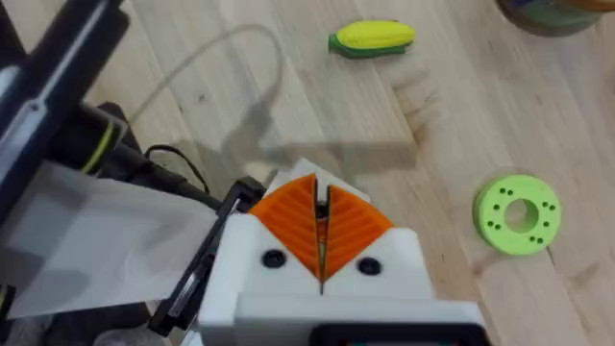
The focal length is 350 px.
Q: How wide does the yellow toy corn measure?
A: approx. 3.7 centimetres
Q: Estimate the actual length of the yellow toy corn.
A: approx. 9.0 centimetres
